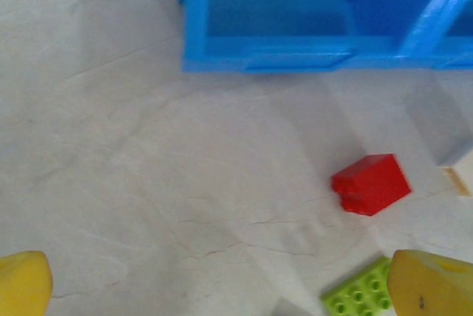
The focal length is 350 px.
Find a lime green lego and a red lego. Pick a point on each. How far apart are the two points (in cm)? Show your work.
Lime green lego: pixel (354, 304), depth: about 25.7 cm
Red lego: pixel (373, 183), depth: about 24.5 cm
Difference in the image plane: about 9.3 cm
Depth difference = 25.7 - 24.5 = 1.2 cm
Distance = sqrt(difference in the image plane^2 + depth difference^2) = sqrt(9.3^2 + 1.2^2) = 9.4 cm
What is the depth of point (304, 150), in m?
0.273
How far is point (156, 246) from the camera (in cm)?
25.0
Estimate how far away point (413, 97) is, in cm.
29.1
